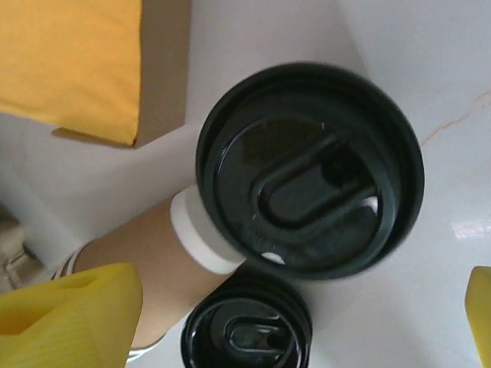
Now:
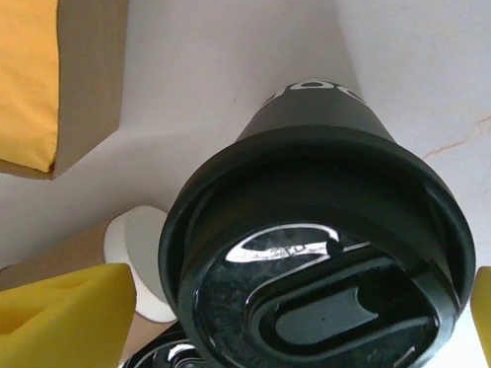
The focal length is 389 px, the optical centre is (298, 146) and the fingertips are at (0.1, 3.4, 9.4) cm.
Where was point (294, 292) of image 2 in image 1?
[281, 170]
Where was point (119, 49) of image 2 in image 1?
[184, 61]
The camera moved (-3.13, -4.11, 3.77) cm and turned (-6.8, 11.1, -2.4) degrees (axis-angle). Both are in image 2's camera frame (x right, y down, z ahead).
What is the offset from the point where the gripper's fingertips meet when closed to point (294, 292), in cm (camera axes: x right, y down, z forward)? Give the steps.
Same point in image 1: (281, 170)
Lens distortion: small
Without the rotation = (281, 170) rotated by (6.8, -11.1, 2.4) degrees = (204, 121)
Disparity in y = 121 - 292 = -171 px
Pixels from centre = 121 - 146 = -25 px
Depth = (focal length × move down - pixels from centre × move ahead) / disparity = (389 × (-4.11) - (-25) × 3.77) / (-171) = (-1598.79 - (-94.25)) / (-171) = -1504.54 / (-171) = 8.8 cm
Right of the camera = (x - centre x) × depth / focal length = (294 - 298) × 8.8 / 389 = -0.1 cm
Down from the camera = (y - centre y) × depth / focal length = (292 - 146) × 8.8 / 389 = 3.3 cm
Offset = (right, down, depth) - fingertips = (-0.1, 3.3, 8.8) - (0.1, 3.4, 9.4) = (-0.2, -0.1, -0.6) cm
If I closed now, would that point be between the fingertips? yes
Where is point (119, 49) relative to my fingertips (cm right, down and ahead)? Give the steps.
Same point in image 1: (184, 61)
Lens distortion: small
Without the rotation = (184, 61) rotated by (6.8, -11.1, 2.4) degrees = (95, -5)
Disparity in y = -5 - 49 = -54 px
Pixels from centre = -5 - 146 = -151 px
Depth = (focal length × move down - pixels from centre × move ahead) / disparity = (389 × (-4.11) - (-151) × 3.77) / (-54) = (-1598.79 - (-569.27)) / (-54) = -1029.52 / (-54) = 19.1 cm
Right of the camera = (x - centre x) × depth / focal length = (119 - 298) × 19.1 / 389 = -8.8 cm
Down from the camera = (y - centre y) × depth / focal length = (49 - 146) × 19.1 / 389 = -4.8 cm
Offset = (right, down, depth) - fingertips = (-8.8, -4.8, 19.1) - (0.1, 3.4, 9.4) = (-8.9, -8.2, 9.7) cm
If I closed now, would that point be between the fingertips? no
